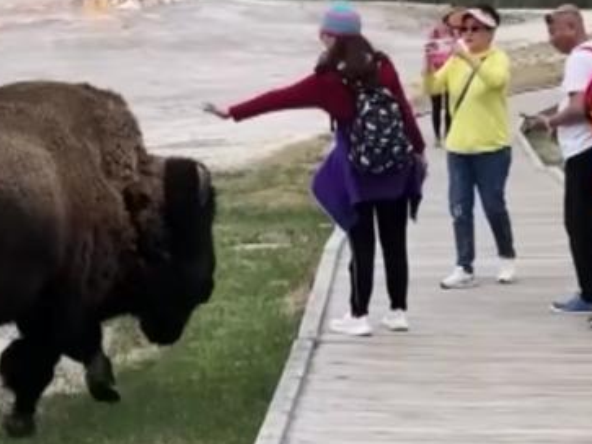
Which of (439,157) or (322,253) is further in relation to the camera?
(439,157)

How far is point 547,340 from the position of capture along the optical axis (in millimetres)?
10334

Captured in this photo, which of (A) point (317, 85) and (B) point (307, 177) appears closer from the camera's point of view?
(A) point (317, 85)

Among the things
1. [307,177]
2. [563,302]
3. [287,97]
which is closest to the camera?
[287,97]

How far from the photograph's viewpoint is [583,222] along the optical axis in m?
10.9

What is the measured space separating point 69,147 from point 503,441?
315 cm

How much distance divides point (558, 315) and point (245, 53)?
56.4 metres

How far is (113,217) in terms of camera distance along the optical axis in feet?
32.8

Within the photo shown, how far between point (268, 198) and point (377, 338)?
40.4 ft

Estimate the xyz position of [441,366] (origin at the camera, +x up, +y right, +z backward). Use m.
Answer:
(-0.78, 0.79, -9.52)

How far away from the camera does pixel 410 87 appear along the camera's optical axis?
158ft

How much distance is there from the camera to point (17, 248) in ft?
28.7

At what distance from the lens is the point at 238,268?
16.0m

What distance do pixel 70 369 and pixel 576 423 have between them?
458 centimetres

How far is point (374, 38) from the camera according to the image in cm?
7090

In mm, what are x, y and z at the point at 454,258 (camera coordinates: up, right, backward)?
(-303, 1304, -14513)

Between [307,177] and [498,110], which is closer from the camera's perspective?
[498,110]

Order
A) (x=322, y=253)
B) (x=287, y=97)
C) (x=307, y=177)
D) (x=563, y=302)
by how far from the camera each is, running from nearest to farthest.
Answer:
(x=287, y=97)
(x=563, y=302)
(x=322, y=253)
(x=307, y=177)

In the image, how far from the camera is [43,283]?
9.16 m

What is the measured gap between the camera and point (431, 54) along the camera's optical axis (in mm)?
23520

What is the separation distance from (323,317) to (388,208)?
134 cm

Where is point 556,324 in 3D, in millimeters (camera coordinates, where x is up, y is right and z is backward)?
(-630, 1611, -10885)

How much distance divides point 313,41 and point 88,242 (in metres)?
62.3
